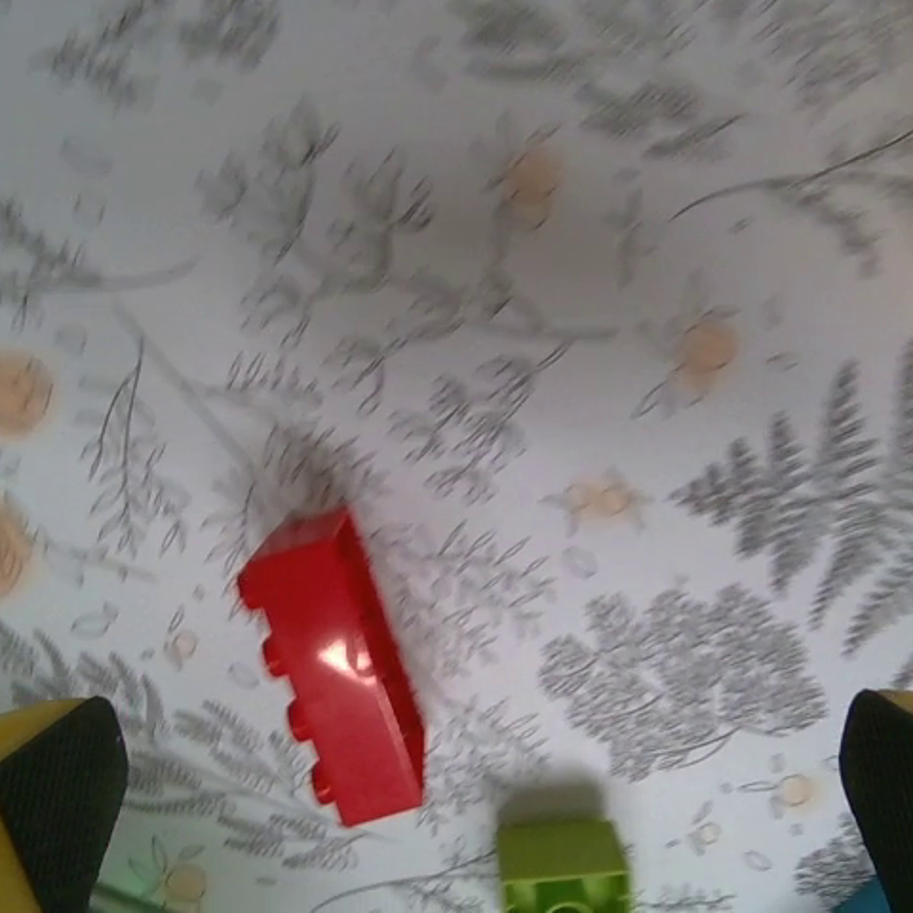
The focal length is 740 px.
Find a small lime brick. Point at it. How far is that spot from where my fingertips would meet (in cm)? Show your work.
Where the fingertips would meet: pixel (481, 728), depth ≈ 9.4 cm
Small lime brick: pixel (565, 872), depth ≈ 17.7 cm
Ahead = object depth - fingertip depth = 17.7 - 9.4 = 8.3 cm
Right of the fingertips ≈ 2.2 cm
Down from the fingertips ≈ 6.6 cm
Total distance = √(ahead² + right² + down²) = √(8.3² + 2.2² + 6.6²) = 10.8 cm
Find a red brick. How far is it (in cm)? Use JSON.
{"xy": [333, 662], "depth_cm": 15.4}
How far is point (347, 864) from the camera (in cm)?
19.7
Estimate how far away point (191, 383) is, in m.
0.176
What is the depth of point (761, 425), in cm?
18.3
